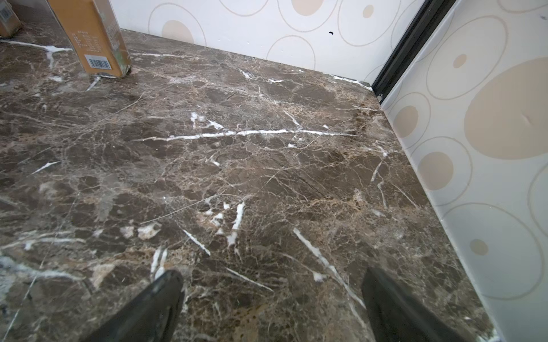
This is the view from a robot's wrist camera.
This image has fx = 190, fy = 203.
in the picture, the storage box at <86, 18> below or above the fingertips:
above
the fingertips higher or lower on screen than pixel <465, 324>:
higher
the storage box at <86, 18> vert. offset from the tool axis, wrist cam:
up: 13 centimeters
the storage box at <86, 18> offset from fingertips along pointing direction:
17 centimeters
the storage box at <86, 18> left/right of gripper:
left
